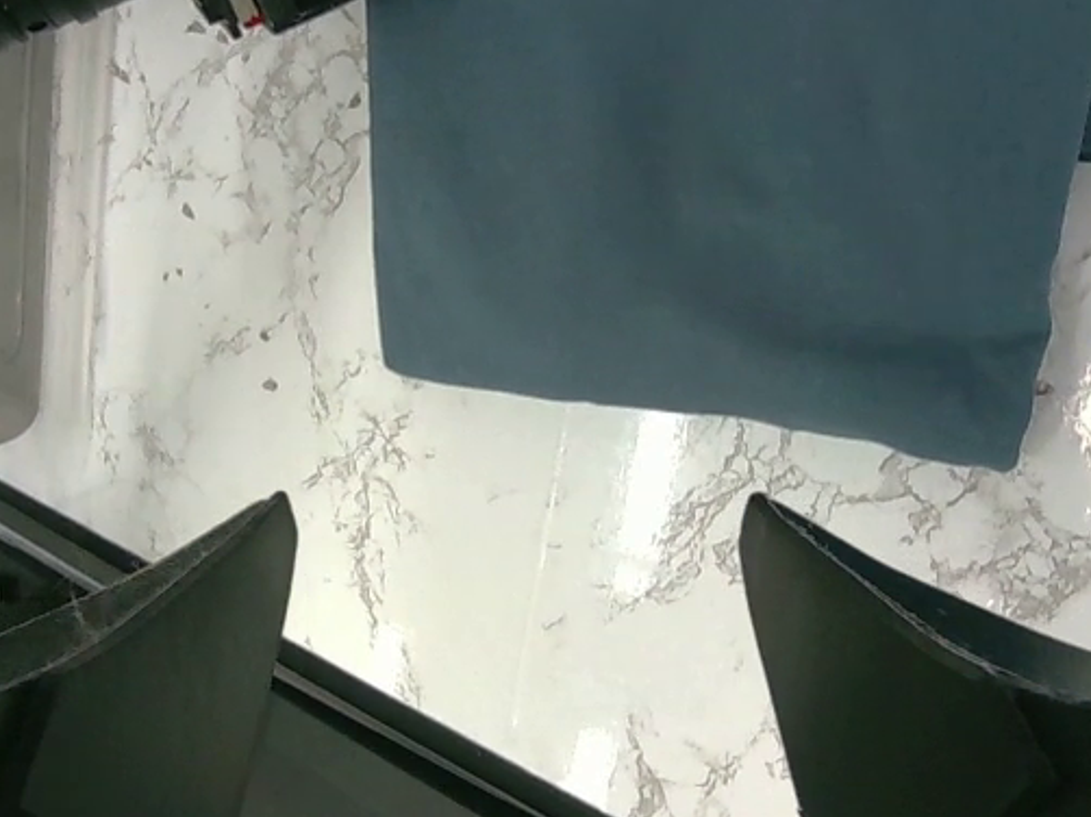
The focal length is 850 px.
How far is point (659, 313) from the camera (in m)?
0.30
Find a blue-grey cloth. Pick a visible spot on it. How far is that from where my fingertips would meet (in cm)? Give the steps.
Where the fingertips would meet: pixel (515, 521), depth ≈ 14.9 cm
Blue-grey cloth: pixel (731, 140), depth ≈ 28.0 cm
Forward = object depth − fingertip depth = 28.0 − 14.9 = 13.1 cm
Right of the fingertips ≈ 7.0 cm
Down from the fingertips ≈ -10.7 cm
Distance = √(forward² + right² + down²) = √(13.1² + 7.0² + (-10.7)²) = 18.3 cm
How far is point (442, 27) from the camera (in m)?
0.32
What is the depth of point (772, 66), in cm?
26.9
